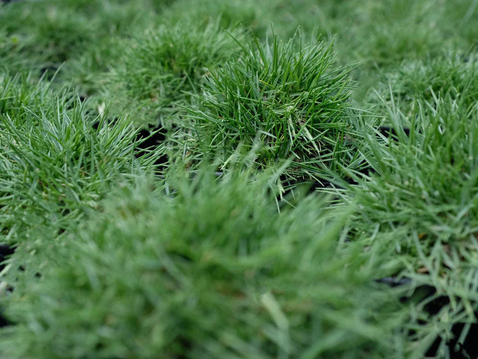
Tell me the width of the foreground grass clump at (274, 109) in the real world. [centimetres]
12.0

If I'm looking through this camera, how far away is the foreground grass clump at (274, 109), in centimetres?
47.1

